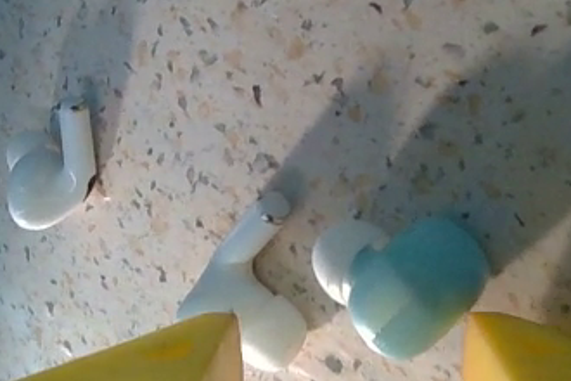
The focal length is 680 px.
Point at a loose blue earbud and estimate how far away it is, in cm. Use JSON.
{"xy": [409, 284], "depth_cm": 8.9}
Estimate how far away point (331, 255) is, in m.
0.107
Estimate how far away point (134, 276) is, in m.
0.150
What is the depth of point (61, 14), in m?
0.148
